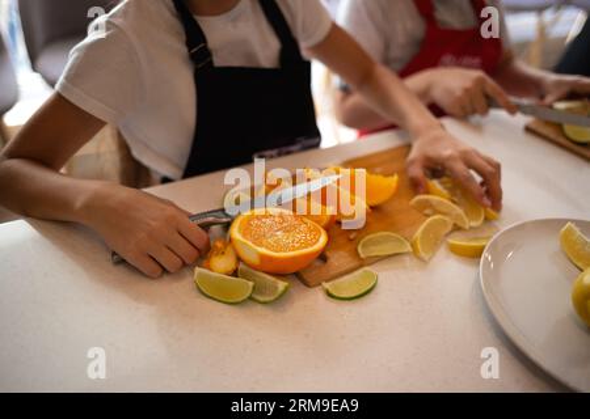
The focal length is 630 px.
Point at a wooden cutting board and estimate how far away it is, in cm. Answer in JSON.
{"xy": [375, 220], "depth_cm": 58.3}
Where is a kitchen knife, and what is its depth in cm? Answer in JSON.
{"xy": [273, 202], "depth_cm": 56.3}
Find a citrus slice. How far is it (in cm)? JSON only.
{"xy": [277, 240], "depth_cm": 51.2}
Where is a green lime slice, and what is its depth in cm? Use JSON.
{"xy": [223, 287], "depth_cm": 50.0}
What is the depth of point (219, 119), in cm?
65.2
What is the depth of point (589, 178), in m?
0.657
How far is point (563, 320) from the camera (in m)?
0.487
